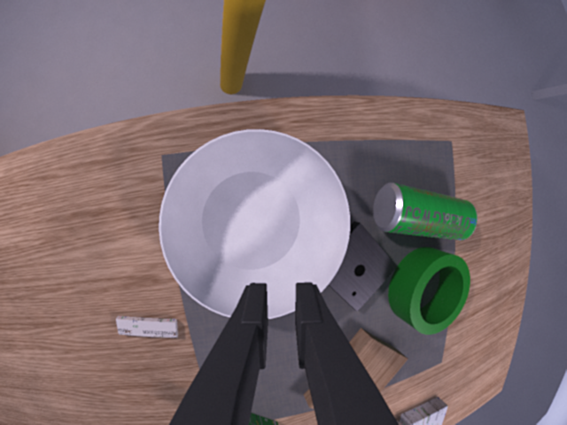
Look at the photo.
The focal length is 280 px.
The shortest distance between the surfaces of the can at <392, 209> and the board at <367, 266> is 1 centimeter.
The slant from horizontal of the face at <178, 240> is 55 deg.
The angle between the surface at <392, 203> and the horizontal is 89 deg.
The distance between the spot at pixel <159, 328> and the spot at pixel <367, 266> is 24 centimeters.
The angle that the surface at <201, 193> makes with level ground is 34 deg.
